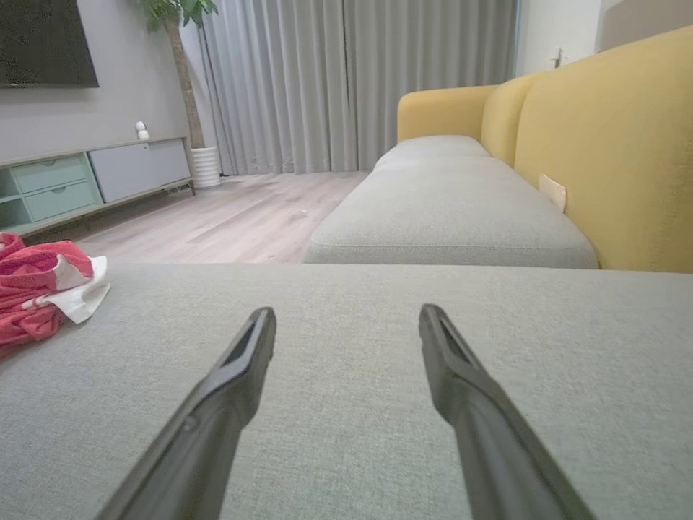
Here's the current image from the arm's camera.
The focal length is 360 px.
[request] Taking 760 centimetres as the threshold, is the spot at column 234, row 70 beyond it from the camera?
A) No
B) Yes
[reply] A
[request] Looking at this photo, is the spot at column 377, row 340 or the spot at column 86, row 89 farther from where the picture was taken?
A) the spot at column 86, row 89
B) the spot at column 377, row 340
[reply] A
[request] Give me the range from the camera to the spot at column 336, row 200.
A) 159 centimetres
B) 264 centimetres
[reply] B
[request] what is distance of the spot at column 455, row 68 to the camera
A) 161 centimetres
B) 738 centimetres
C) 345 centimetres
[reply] C
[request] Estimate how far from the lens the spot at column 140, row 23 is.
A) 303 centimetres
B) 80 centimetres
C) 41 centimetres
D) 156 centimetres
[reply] A
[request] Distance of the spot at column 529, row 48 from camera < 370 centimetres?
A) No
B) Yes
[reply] B
